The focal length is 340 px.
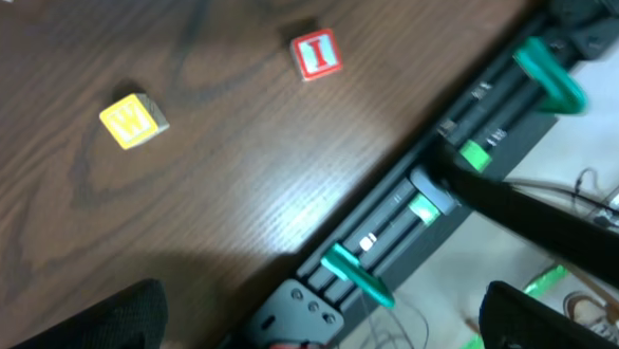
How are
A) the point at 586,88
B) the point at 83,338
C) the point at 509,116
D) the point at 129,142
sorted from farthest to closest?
1. the point at 586,88
2. the point at 509,116
3. the point at 129,142
4. the point at 83,338

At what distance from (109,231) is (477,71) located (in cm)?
34.5

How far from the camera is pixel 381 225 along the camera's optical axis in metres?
0.30

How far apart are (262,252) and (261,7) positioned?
20.4 centimetres

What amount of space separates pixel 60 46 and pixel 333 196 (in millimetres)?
241

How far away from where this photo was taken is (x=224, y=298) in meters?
0.32

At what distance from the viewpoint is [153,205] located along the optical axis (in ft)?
0.96

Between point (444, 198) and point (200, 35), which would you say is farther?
point (444, 198)

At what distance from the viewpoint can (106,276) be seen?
30.2 cm

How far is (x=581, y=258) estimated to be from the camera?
141mm

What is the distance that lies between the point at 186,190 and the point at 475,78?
26.2cm

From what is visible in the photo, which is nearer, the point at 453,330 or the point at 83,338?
the point at 83,338

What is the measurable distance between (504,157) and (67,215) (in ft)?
1.23

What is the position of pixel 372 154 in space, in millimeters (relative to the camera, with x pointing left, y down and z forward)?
(-55, -17, 301)

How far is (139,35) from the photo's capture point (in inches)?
10.39

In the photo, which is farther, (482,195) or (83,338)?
(482,195)

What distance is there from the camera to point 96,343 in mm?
71

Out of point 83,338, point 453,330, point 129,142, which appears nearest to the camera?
point 83,338

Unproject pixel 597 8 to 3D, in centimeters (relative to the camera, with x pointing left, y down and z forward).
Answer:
(-22.9, -13.1, 26.3)

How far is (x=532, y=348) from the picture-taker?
0.07m

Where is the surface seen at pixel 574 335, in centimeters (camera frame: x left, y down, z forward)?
(-4.8, 2.9, 6.0)

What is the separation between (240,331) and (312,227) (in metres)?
0.11

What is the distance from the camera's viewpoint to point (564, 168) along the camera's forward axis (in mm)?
320
